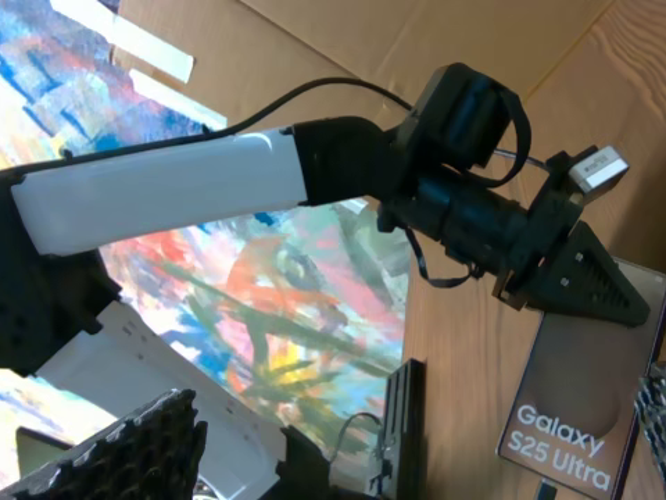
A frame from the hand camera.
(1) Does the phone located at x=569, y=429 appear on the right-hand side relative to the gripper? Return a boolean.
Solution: true
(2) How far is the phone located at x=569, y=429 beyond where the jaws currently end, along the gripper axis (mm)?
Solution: approximately 147 mm
